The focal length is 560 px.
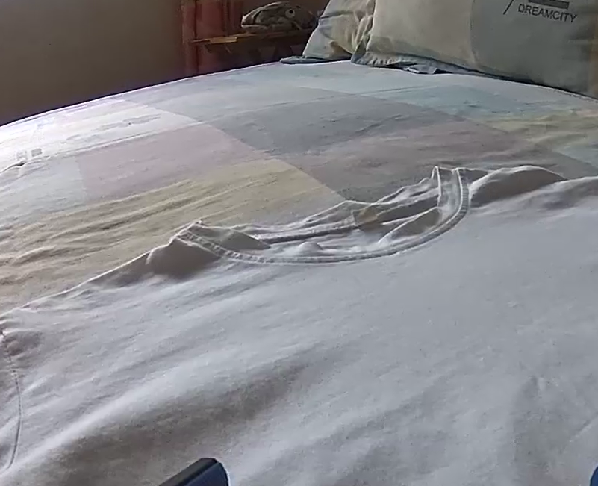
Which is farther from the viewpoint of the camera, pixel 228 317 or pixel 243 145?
pixel 243 145

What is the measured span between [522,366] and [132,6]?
7.912 ft

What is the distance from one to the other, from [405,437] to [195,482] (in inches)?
3.41

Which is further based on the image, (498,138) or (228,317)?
(498,138)

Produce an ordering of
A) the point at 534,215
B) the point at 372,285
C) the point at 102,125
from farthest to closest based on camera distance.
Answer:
the point at 102,125
the point at 534,215
the point at 372,285

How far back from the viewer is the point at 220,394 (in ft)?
0.686

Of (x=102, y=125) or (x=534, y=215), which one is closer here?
(x=534, y=215)

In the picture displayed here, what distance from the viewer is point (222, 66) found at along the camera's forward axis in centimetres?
214.2

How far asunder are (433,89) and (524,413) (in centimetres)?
74.3

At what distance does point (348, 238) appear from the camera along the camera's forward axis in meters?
0.338

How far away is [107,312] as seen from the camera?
283 mm

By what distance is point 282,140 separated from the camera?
1.860ft

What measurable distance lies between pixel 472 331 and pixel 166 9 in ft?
7.828

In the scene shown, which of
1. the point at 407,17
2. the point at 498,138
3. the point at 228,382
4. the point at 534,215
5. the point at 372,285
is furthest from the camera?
the point at 407,17

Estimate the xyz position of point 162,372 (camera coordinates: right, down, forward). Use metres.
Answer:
(-0.060, 0.053, 0.230)

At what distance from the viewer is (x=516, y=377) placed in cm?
20.2

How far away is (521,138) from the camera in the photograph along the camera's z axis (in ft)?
1.751

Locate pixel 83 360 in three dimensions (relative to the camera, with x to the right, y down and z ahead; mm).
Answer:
(-102, 50, 243)

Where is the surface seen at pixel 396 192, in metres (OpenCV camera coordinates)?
(0.067, -0.036, 0.389)

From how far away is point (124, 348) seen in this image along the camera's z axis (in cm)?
25.0

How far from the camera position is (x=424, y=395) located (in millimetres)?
199

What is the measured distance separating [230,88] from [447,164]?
721mm

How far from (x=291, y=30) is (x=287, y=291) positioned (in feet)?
5.455
